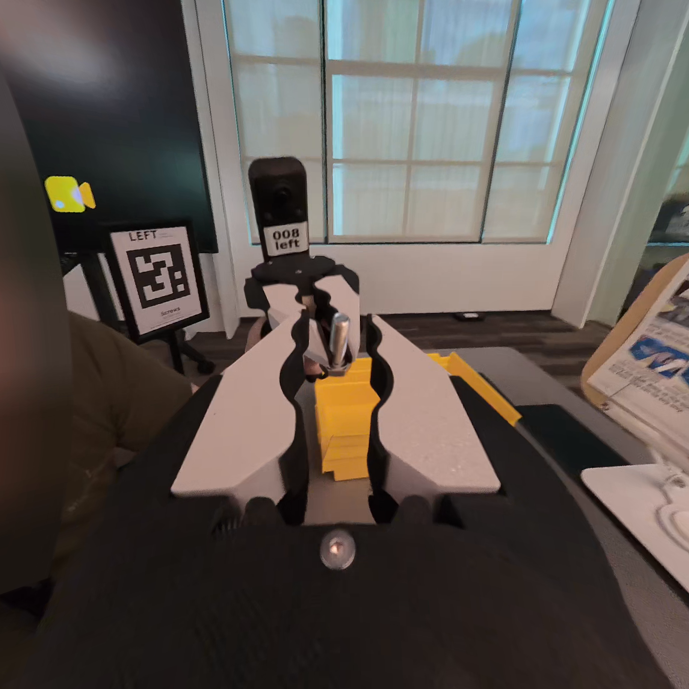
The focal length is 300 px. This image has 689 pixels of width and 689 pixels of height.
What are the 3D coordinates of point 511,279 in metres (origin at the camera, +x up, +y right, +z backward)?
(0.691, 1.751, -3.176)

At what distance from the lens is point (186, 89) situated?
3.704 ft

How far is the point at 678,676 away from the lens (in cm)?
28.1

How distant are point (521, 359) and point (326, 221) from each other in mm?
2445

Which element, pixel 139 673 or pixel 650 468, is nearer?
pixel 139 673

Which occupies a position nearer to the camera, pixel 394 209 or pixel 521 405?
pixel 521 405

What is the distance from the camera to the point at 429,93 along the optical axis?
250.0 cm

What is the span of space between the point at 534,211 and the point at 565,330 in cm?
120.4

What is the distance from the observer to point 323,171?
266.6cm

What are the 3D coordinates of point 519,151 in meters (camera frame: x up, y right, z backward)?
(1.780, 1.600, -2.746)

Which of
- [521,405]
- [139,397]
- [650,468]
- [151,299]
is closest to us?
[139,397]

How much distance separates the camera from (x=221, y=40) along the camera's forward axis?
2.171 meters

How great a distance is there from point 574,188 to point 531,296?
105.5 cm

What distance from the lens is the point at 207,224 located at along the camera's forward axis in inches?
52.40

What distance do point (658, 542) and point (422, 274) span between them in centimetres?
287.1

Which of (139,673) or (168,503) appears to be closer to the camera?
(139,673)

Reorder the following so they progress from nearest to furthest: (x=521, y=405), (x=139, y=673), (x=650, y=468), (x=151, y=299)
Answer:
(x=139, y=673), (x=650, y=468), (x=521, y=405), (x=151, y=299)

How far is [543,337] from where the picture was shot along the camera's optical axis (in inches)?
110.31

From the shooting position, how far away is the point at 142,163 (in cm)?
121.4

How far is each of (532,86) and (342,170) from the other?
174.5 cm

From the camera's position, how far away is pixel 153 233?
77.4 centimetres

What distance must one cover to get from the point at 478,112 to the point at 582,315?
6.962 feet

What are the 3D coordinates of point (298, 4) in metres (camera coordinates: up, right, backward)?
(2.529, -0.337, -2.187)
